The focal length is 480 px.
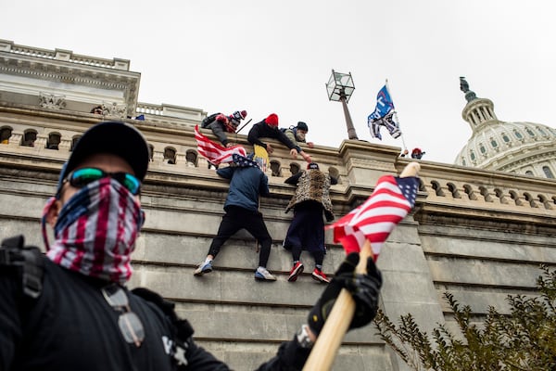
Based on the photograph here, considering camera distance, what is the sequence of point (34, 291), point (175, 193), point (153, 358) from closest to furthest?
1. point (34, 291)
2. point (153, 358)
3. point (175, 193)

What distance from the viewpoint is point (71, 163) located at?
248 centimetres

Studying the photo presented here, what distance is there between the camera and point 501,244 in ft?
33.4

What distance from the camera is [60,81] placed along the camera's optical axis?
31047mm

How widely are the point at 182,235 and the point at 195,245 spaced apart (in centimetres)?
28

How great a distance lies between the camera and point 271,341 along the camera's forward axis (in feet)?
23.3

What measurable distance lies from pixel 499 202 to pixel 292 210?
5.32m

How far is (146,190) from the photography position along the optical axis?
820cm

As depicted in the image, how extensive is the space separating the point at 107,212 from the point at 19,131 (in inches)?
285

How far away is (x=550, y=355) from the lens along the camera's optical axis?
16.3ft

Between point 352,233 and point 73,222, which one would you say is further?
point 352,233

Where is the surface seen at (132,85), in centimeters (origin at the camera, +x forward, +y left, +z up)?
(3291, 990, 680)

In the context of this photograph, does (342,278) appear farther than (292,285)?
No

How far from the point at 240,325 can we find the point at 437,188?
5939 mm

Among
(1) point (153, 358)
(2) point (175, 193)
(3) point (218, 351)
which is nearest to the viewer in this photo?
(1) point (153, 358)

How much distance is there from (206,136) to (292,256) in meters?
2.97

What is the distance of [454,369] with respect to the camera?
506 cm

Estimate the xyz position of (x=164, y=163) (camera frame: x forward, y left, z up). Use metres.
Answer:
(8.70, 2.05, 0.39)

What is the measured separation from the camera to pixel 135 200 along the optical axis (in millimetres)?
2461

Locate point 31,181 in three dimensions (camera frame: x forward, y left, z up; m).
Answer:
(7.67, 3.92, 0.07)

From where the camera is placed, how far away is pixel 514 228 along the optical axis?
10539 millimetres

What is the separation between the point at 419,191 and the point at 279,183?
3.08m

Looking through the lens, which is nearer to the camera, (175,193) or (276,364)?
(276,364)
